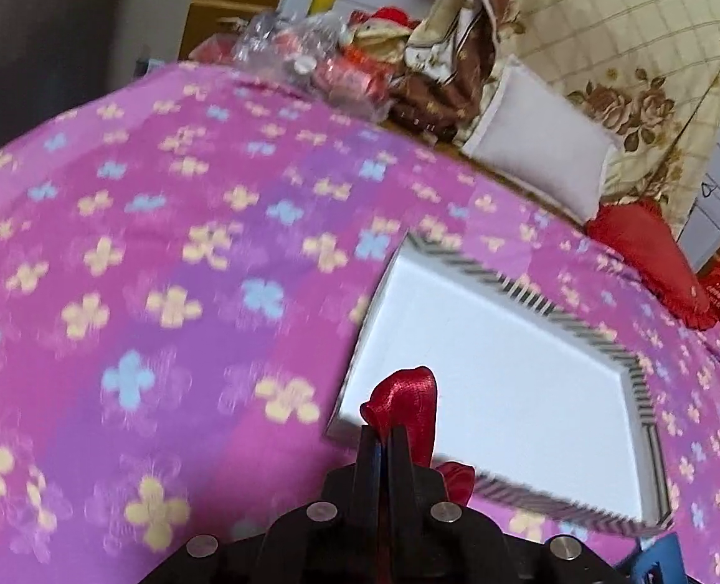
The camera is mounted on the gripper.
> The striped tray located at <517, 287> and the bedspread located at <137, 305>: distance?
Looks like 35.6 cm.
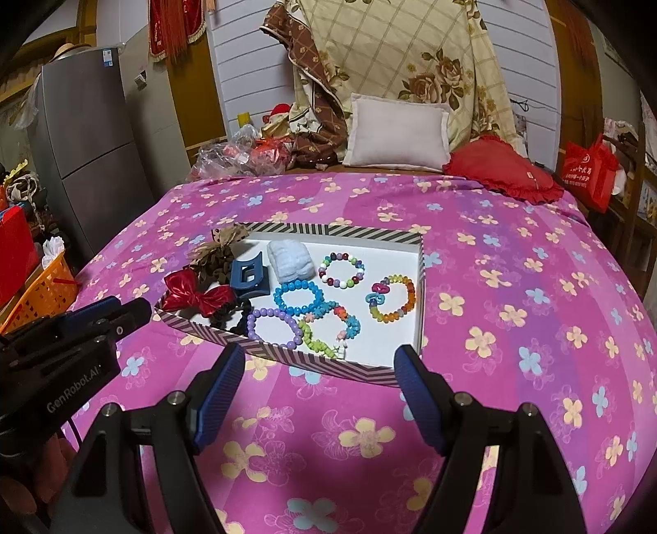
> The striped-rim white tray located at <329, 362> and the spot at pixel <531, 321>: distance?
Looks like 26.8 cm.
